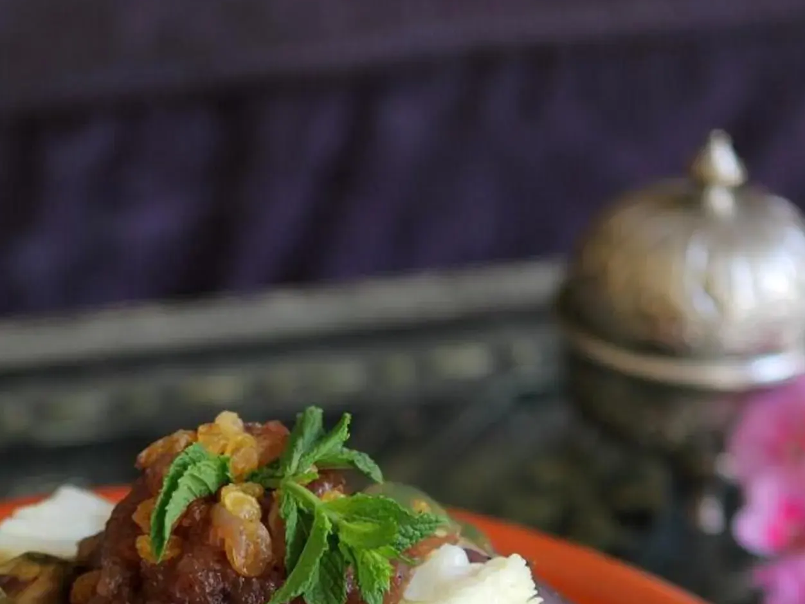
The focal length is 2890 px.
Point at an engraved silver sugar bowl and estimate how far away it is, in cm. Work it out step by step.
Position in the image: (690, 309)
Opposite edges: (620, 437), (759, 190)
Size in the image = sqrt((759 - 620)^2 + (437 - 190)^2) = 283 px
Actual size ≈ 10.1 cm
Distance = focal length * actual size / size in the image = 2890 * 10.1 / 283 = 103.1 cm
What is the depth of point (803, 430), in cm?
103.2
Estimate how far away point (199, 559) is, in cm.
70.9
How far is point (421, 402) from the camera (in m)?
1.166
